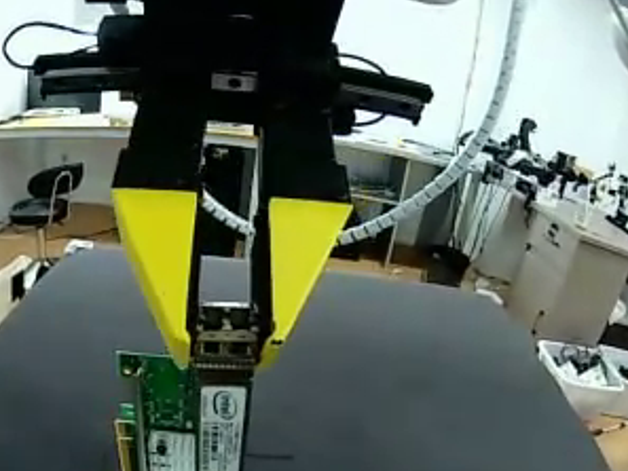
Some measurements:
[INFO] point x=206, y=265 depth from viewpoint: 0.62 m.
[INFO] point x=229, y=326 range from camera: 0.10 m.
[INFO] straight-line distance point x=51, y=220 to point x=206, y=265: 1.58 m.
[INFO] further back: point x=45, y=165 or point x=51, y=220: Point x=45, y=165.
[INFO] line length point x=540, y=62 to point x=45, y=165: 3.56 m.
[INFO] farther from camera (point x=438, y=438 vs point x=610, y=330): Point x=610, y=330.
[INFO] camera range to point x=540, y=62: 2.70 m.
